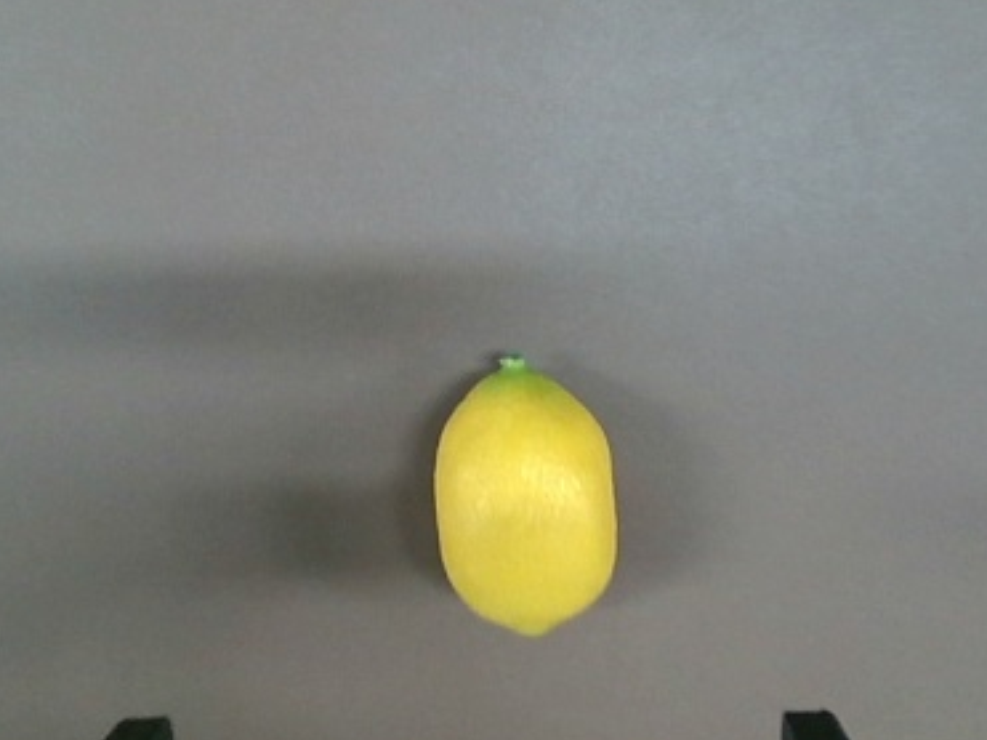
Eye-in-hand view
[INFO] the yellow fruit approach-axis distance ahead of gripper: 15.1 cm
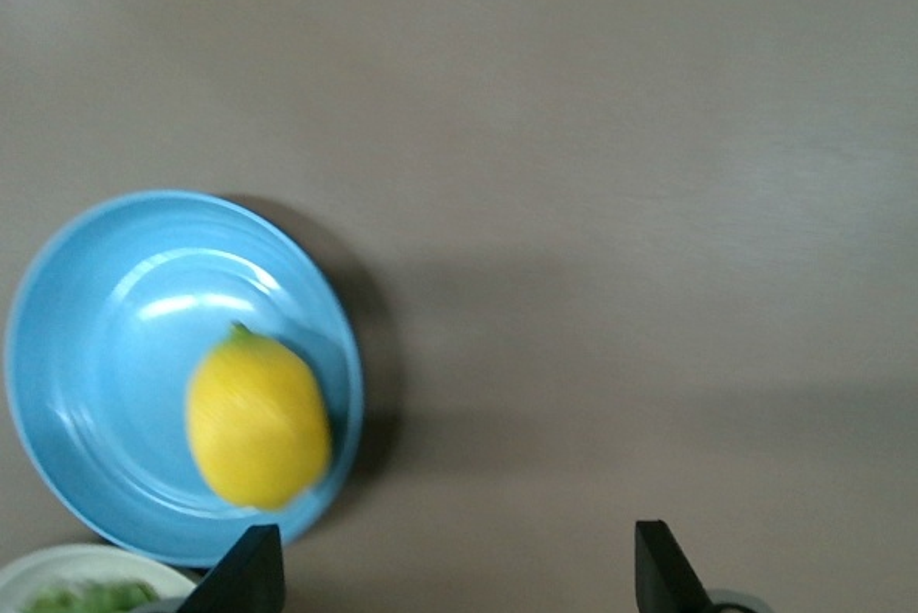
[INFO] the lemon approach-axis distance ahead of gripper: 11.7 cm
